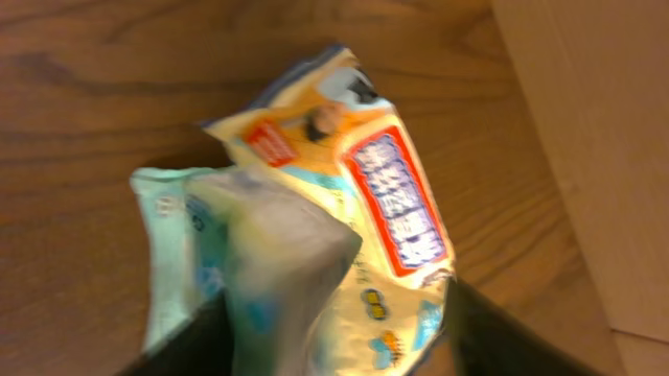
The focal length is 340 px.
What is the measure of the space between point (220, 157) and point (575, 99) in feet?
1.042

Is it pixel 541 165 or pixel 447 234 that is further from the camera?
pixel 541 165

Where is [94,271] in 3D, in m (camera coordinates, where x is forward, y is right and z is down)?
(0.189, -0.133, 0.047)

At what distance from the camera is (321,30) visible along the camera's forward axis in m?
0.270

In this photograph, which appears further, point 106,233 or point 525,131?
point 525,131

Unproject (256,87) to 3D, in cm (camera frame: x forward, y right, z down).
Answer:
(24.2, -5.4, -7.1)

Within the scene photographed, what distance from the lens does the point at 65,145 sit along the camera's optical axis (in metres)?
0.193

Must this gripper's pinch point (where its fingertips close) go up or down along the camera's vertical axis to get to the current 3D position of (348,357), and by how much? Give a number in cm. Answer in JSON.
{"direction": "down", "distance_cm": 5.2}

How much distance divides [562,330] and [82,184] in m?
0.403

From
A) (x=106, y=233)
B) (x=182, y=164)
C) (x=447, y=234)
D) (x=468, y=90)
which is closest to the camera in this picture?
(x=106, y=233)

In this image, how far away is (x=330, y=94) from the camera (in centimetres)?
19.0

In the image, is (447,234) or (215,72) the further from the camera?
(447,234)

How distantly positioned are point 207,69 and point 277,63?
0.050 metres

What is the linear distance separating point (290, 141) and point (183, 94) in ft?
0.301

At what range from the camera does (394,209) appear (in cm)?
20.1

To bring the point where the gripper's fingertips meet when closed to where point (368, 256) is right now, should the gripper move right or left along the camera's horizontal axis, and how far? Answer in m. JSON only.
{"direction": "right", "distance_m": 0.022}

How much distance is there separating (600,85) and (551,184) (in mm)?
100

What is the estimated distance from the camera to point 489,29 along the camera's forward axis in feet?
1.129

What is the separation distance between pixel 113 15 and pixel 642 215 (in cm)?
43.9

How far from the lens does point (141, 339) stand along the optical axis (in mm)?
192

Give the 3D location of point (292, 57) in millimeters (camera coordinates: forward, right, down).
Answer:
(256, -30, -97)

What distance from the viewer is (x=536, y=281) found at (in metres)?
0.312

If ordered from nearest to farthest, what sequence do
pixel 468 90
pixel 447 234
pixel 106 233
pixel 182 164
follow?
1. pixel 106 233
2. pixel 182 164
3. pixel 447 234
4. pixel 468 90

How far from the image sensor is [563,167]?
0.336 m

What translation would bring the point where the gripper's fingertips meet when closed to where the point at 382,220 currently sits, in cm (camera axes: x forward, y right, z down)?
(10.7, 3.0, -1.4)

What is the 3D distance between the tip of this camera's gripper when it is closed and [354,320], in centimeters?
9.6

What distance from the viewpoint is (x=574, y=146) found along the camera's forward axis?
0.323 metres
